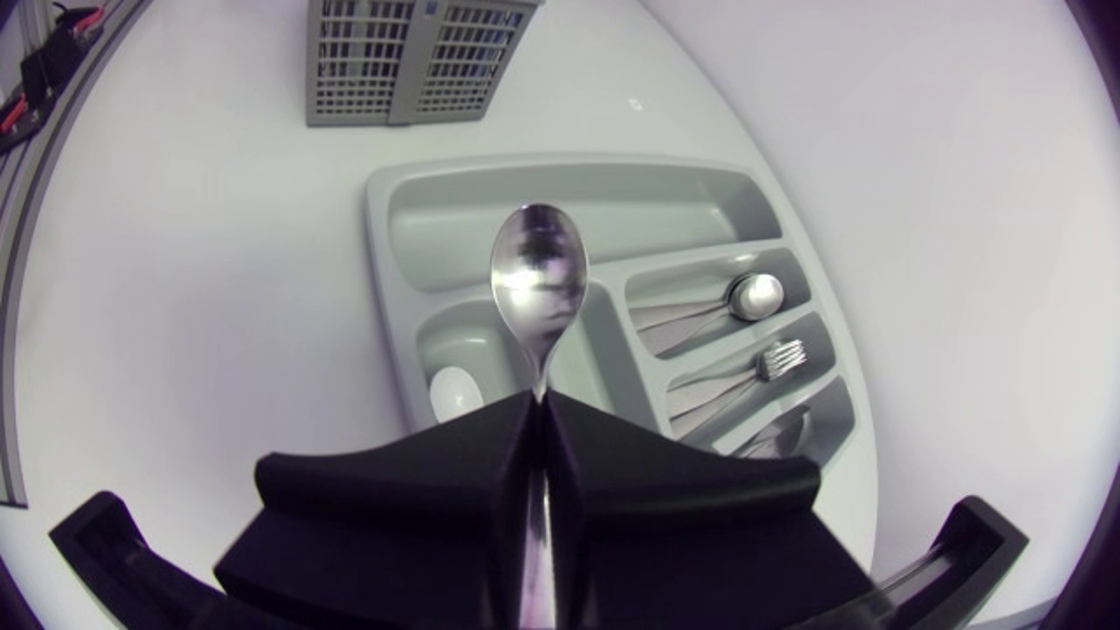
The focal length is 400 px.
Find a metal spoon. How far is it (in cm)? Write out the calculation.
Location: (538, 259)
Opposite edges: (496, 299), (582, 305)
Size in pixels = √((582 - 496)² + (305 - 299)²) = 86 px
Real size ≈ 2.5 cm
Depth = focal length × real size / size in pixels = 400 × 2.5 / 86 = 11.6 cm
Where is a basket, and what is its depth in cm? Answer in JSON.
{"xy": [406, 55], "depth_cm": 20.3}
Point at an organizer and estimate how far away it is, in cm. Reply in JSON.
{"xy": [678, 221], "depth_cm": 35.0}
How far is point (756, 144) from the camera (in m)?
0.552
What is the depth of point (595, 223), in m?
0.302
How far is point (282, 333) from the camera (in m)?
0.179
